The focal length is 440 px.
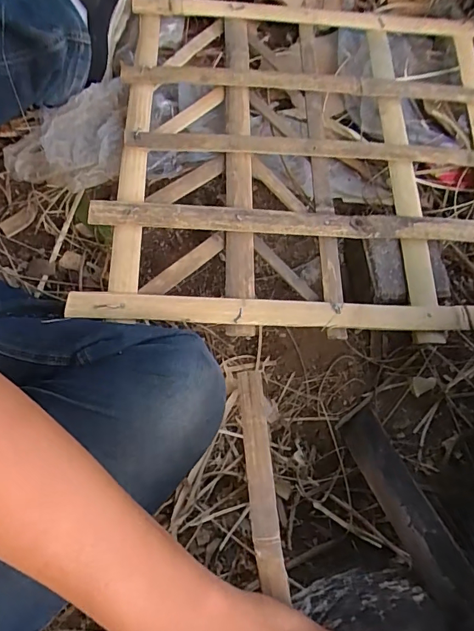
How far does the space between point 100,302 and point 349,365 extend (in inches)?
12.23

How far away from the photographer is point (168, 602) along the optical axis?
0.230 m

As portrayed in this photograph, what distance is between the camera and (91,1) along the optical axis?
722 millimetres

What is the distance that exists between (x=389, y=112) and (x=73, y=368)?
57.1 centimetres

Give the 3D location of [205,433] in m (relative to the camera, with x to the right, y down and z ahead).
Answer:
(-0.029, 0.105, 0.388)

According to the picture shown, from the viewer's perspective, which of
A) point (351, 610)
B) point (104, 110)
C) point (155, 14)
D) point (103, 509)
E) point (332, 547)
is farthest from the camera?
point (155, 14)

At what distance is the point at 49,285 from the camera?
0.555 meters

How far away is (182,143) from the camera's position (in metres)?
0.559

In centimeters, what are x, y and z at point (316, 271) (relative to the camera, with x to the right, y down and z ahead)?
(10.6, -5.9, 60.3)

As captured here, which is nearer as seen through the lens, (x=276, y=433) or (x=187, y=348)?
(x=187, y=348)

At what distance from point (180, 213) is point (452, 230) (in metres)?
0.340

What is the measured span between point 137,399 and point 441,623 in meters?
0.270

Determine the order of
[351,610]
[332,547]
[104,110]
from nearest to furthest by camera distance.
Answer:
[351,610] < [332,547] < [104,110]

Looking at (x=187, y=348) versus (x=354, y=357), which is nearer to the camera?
(x=187, y=348)

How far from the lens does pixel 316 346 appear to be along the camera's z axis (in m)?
0.559

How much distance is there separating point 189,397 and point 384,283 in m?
0.299

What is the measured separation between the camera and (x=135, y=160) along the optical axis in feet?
1.793

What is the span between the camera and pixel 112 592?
0.223 meters

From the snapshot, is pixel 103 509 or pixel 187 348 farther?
pixel 187 348

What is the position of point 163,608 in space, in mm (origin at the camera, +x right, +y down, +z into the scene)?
(-39, 155, 228)

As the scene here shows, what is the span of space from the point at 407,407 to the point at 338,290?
0.563ft

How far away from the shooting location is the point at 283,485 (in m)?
0.509

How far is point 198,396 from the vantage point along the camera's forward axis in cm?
37.6
